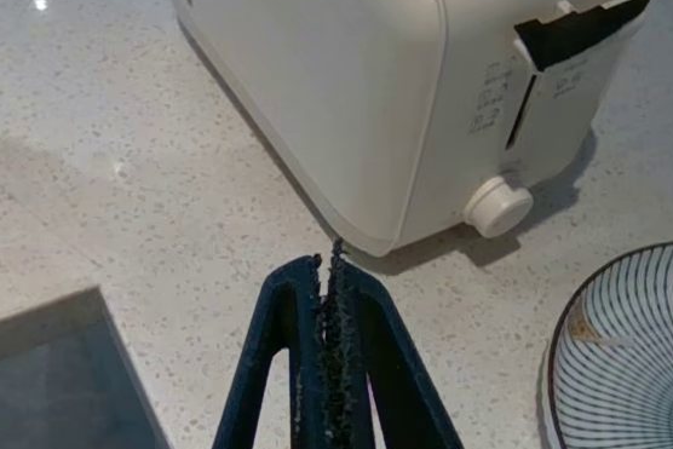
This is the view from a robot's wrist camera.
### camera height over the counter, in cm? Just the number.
34.0

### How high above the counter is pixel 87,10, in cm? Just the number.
0.0

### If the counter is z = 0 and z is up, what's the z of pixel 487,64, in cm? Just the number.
13.7

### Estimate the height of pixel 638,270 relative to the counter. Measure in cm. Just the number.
2.6

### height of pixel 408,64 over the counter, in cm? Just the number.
14.0

